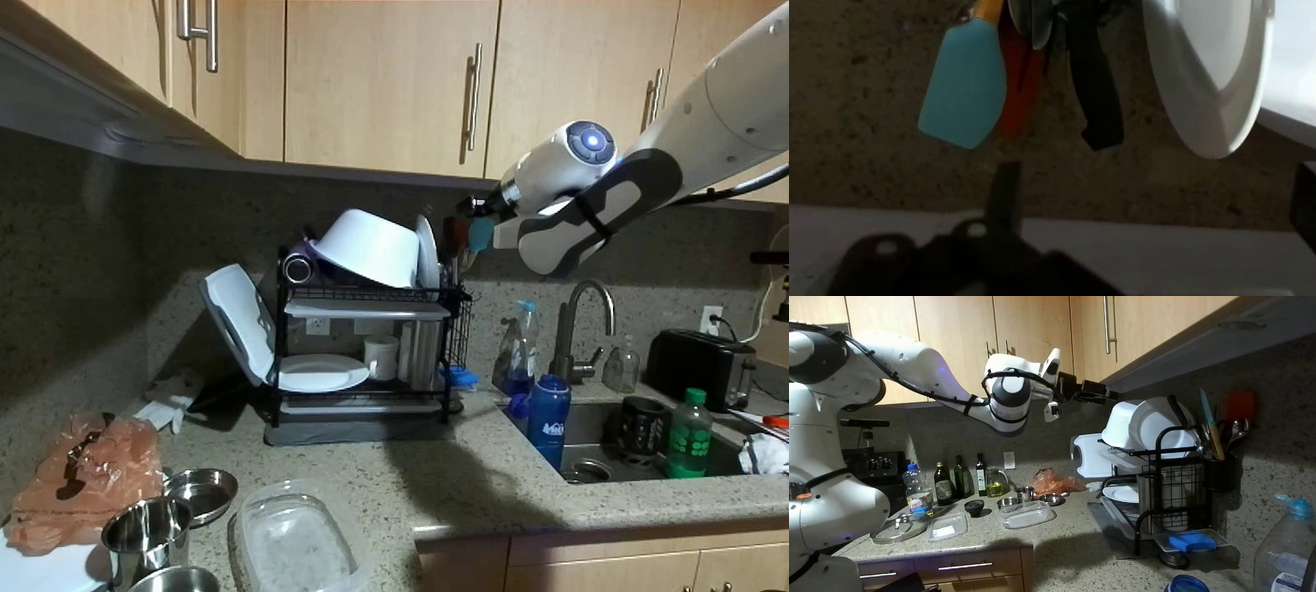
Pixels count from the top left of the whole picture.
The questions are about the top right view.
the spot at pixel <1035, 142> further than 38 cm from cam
yes
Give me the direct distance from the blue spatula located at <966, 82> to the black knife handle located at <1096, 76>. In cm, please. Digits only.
9.3
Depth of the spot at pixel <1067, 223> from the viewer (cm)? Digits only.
49.1
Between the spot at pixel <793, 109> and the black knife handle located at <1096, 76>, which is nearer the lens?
black knife handle located at <1096, 76>
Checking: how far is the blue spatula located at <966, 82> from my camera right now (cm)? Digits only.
35.7
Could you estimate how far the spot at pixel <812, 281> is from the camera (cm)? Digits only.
37.6
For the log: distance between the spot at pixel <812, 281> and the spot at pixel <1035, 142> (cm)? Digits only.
21.9
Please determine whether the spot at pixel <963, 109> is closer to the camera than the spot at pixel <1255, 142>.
yes
